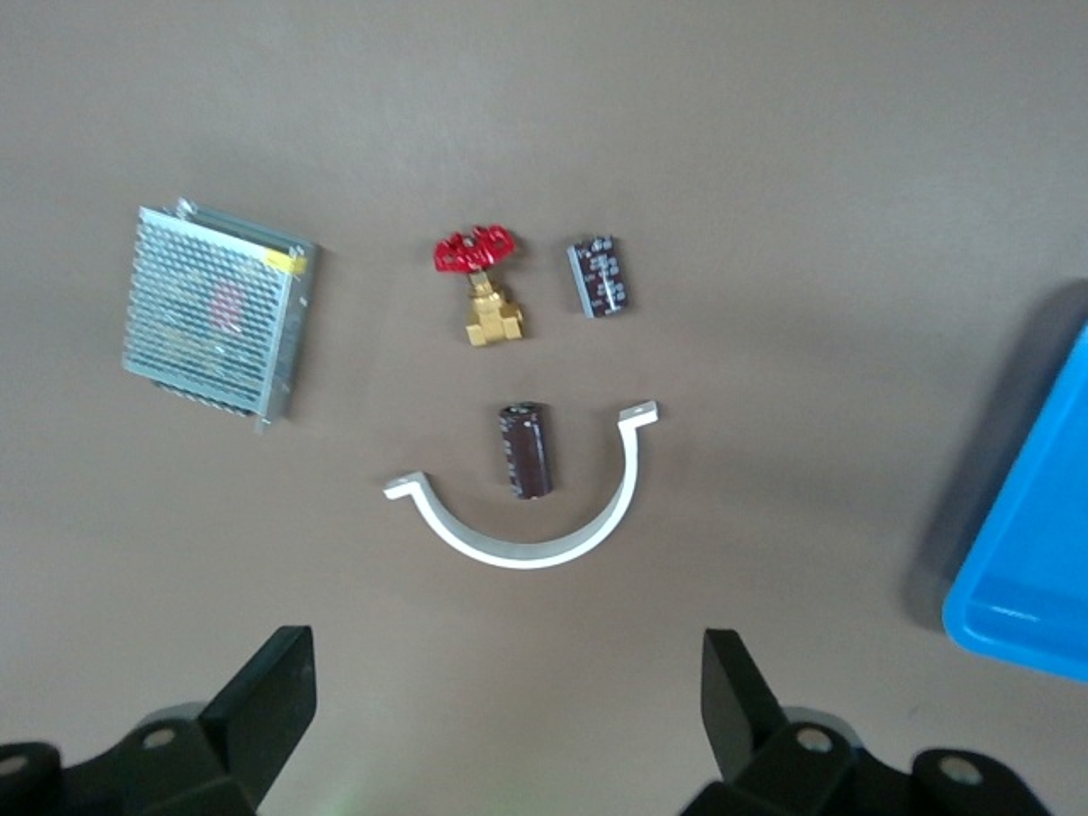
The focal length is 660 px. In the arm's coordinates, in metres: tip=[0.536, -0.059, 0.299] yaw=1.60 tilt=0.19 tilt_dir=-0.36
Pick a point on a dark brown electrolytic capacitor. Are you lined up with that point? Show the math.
Dark brown electrolytic capacitor: at (522, 417)
Going straight down, the gripper lands at: (565, 390)
Error right in the image: about -0.028 m
Error up in the image: about -0.014 m
Image right, in the arm's axes = (cos(yaw), sin(yaw)) = (cos(1.60), sin(1.60)) = (-0.029, 1.000)
Image up, in the arm's axes = (-sin(yaw), cos(yaw)) = (-1.000, -0.029)
Move = error right * image right + error up * image up = -0.028 * (-0.029, 1.000) + (-0.014) * (-1.000, -0.029) = (0.015, -0.028) m
New position = tip + move = (0.536, -0.059) + (0.015, -0.028) = (0.551, -0.087) m
Length of the move = sqrt(0.015^2 + (-0.028)^2) = 0.032 m
Lined up (within 0.02 m)? 0.032 >= 0.02, so no
